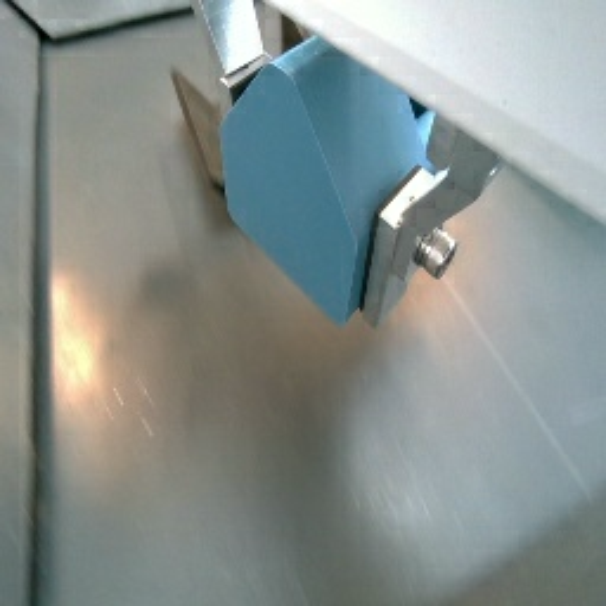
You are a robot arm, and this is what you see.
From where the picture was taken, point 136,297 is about 24 cm away.
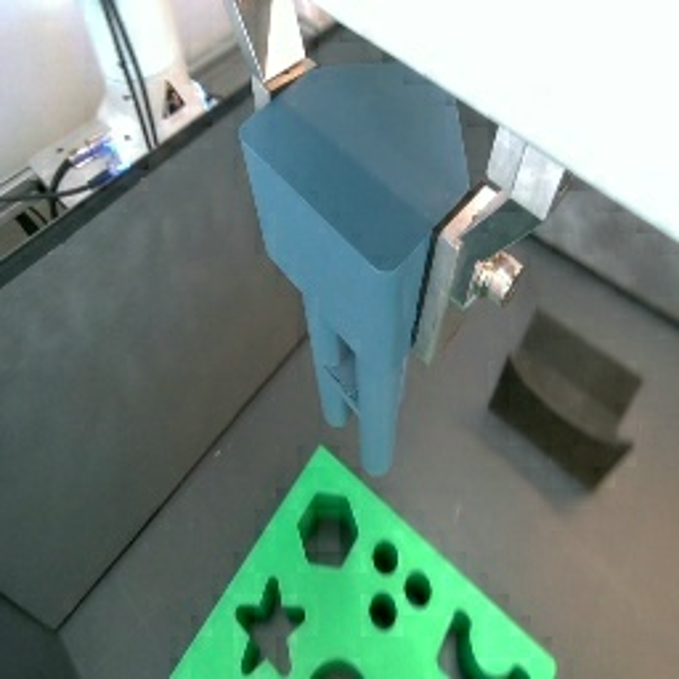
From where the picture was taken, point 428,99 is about 14 cm away.
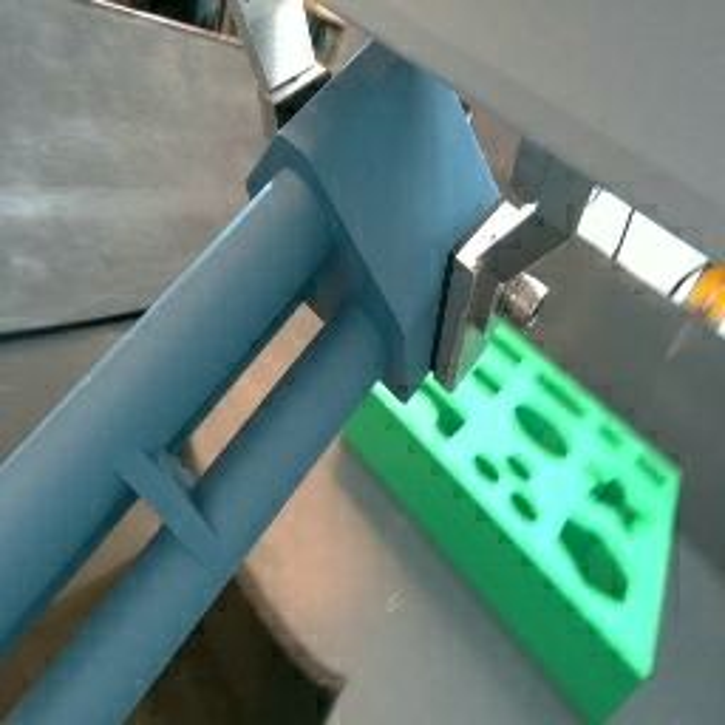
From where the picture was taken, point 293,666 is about 18 cm away.
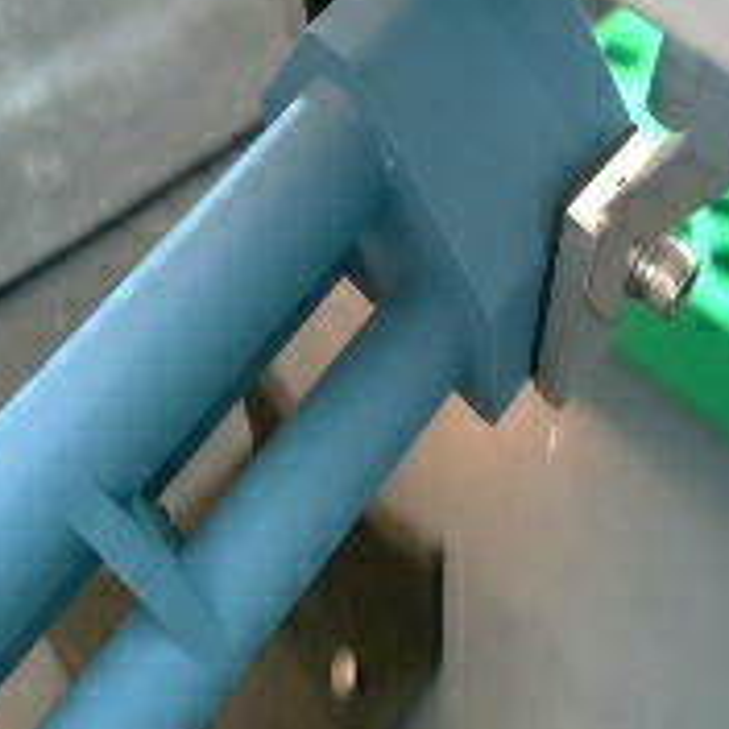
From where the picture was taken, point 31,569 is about 10 cm away.
